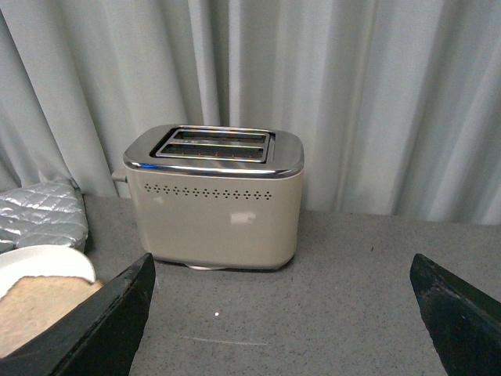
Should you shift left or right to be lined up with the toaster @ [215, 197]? left
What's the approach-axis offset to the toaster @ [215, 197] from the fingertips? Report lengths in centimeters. That'd be 27.4 cm.
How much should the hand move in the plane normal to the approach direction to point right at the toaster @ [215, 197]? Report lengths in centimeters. Shift 5.5 cm to the left and 14.0 cm down.
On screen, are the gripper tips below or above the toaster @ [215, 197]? The gripper tips appear below the toaster @ [215, 197] in the image.
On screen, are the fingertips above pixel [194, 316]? Yes.
